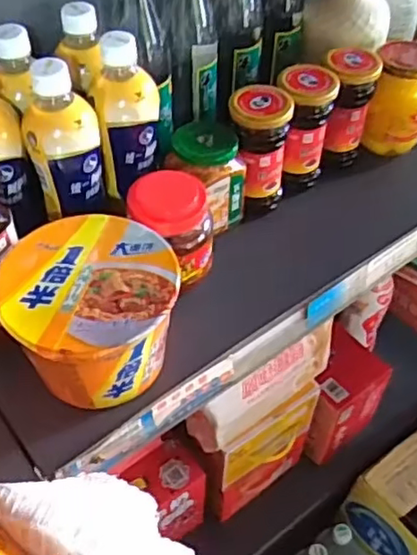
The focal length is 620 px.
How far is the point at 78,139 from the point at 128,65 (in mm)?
74

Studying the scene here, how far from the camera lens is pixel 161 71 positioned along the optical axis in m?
0.615

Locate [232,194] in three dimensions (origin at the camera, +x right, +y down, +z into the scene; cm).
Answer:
(2.4, -8.2, 62.1)

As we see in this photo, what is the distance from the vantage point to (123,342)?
1.480ft

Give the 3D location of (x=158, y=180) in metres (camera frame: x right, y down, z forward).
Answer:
(-0.043, -0.084, 0.540)

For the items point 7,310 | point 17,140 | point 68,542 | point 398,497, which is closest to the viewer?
point 68,542

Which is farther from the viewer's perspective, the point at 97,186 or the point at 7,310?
the point at 97,186

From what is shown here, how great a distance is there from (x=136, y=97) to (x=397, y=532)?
0.797 m

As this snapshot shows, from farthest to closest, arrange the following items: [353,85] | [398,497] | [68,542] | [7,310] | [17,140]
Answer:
1. [398,497]
2. [353,85]
3. [17,140]
4. [7,310]
5. [68,542]

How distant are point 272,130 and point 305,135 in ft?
0.185

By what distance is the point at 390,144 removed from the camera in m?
0.722

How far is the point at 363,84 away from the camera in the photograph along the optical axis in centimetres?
64.4

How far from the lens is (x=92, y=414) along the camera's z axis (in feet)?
1.702

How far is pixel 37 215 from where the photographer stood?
562 mm

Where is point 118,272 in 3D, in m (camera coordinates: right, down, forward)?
(-0.072, -0.004, 0.494)

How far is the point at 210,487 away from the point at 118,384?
487 mm

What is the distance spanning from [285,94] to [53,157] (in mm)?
232

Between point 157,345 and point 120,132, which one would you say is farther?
point 120,132

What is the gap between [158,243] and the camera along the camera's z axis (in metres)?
0.511

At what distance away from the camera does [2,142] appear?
0.513m

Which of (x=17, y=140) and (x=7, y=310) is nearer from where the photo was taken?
(x=7, y=310)

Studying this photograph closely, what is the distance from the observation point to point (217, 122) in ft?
2.292
